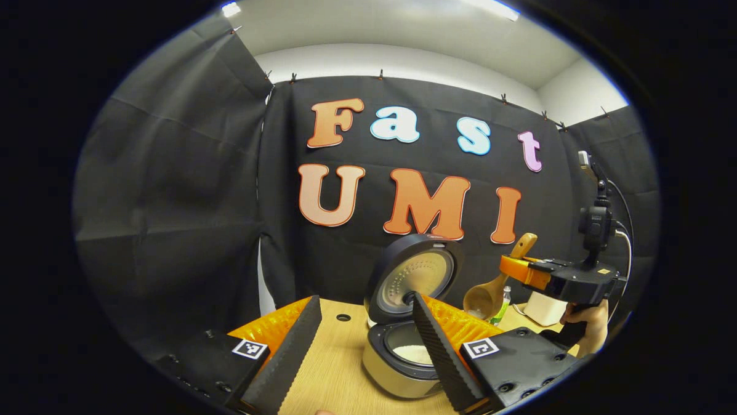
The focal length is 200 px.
Operator: Looking at this photo, what's the depth of pixel (249, 152)?
Robot: 825 mm
Operator: Looking at this photo, what's the depth of pixel (220, 239)?
Robot: 628 mm
Operator: Looking at this photo, what's the depth of pixel (327, 346)?
Robot: 458 mm
Operator: Looking at this photo, what's the depth of pixel (227, 203)?
Robot: 687 mm
Operator: Looking at this photo, what's the depth of pixel (427, 120)?
Robot: 858 mm
Operator: Looking at this photo, what's the depth of pixel (399, 188)?
Robot: 829 mm
